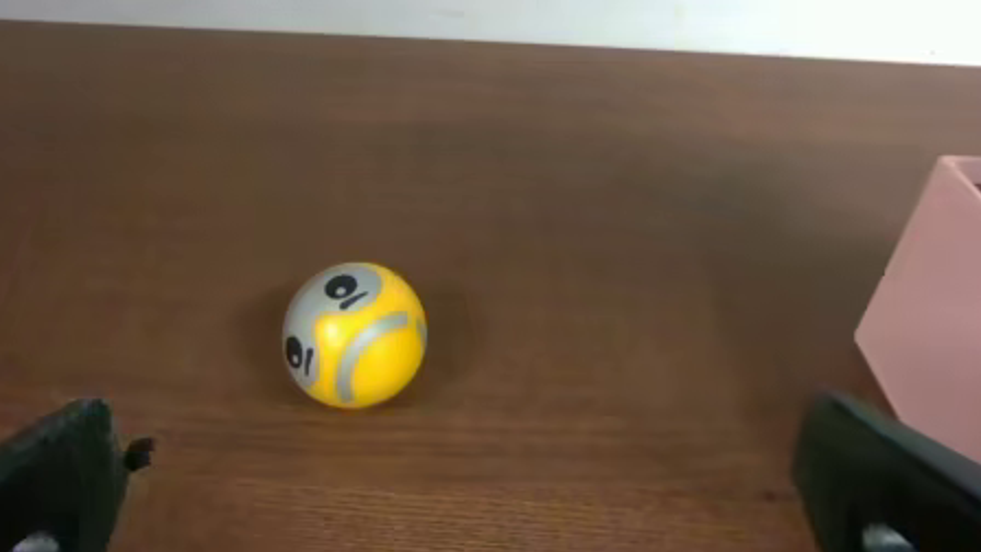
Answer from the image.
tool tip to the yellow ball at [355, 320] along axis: 15.2 cm
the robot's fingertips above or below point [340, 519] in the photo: Above
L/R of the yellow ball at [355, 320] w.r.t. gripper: Left
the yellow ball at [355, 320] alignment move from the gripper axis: 4.3 cm left, then 9.7 cm down
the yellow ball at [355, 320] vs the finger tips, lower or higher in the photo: Higher
